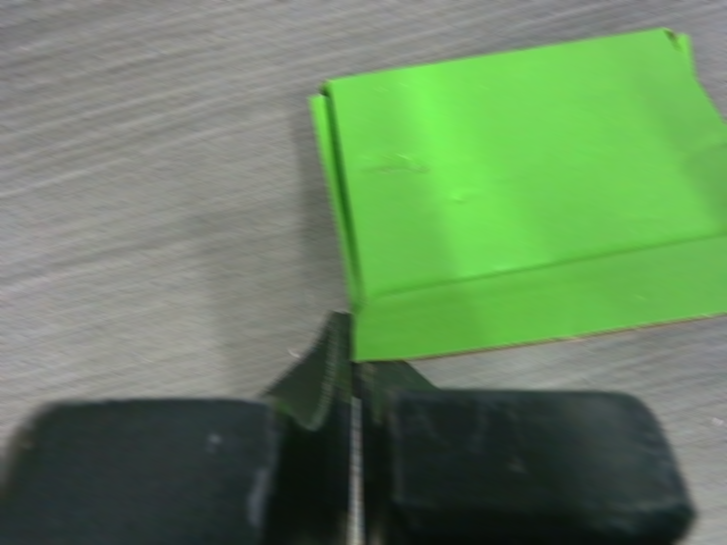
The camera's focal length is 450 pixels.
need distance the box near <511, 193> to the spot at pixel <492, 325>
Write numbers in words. four centimetres
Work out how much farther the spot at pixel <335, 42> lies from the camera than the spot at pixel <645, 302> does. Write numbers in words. six centimetres
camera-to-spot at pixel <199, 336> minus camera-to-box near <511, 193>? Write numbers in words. four centimetres
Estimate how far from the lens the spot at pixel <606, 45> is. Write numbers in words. fifteen centimetres
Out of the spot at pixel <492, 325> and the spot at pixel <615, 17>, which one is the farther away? the spot at pixel <615, 17>
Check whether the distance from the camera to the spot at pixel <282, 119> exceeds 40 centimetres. no
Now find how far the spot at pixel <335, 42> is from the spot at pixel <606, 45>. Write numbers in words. ten centimetres
